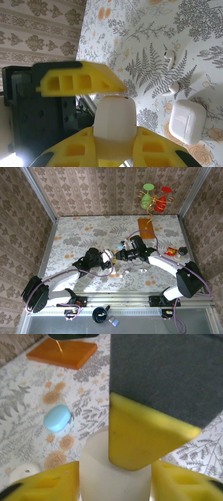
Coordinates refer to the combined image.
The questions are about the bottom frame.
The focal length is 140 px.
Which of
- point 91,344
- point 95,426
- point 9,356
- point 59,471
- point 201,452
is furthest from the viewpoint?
point 9,356

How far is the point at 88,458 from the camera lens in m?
0.078

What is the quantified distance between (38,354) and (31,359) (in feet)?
0.114

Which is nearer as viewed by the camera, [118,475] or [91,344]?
[118,475]

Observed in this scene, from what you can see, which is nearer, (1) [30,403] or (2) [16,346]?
(1) [30,403]

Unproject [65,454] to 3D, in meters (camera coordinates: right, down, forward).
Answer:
(-0.088, 0.069, 0.254)

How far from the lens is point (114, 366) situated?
0.150 ft

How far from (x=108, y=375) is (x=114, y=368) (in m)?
0.335

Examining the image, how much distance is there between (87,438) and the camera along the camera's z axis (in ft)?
0.877

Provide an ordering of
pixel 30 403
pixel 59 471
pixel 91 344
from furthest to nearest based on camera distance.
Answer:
1. pixel 91 344
2. pixel 30 403
3. pixel 59 471

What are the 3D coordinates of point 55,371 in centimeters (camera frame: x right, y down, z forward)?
(-17.3, -13.8, 40.6)

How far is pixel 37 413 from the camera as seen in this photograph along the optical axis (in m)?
0.320

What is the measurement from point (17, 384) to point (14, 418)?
0.134m

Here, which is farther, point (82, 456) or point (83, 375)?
point (83, 375)

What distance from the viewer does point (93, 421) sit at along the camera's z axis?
0.944 ft

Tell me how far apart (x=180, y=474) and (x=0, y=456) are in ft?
1.084

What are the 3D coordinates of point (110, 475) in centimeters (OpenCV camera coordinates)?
(-0.1, 3.3, 7.7)

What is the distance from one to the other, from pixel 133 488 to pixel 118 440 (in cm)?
3.5

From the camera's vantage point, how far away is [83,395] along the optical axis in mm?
335

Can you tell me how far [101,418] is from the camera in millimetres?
290

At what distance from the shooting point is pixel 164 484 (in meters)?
0.064

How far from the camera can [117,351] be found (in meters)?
0.044

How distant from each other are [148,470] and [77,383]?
1.083ft
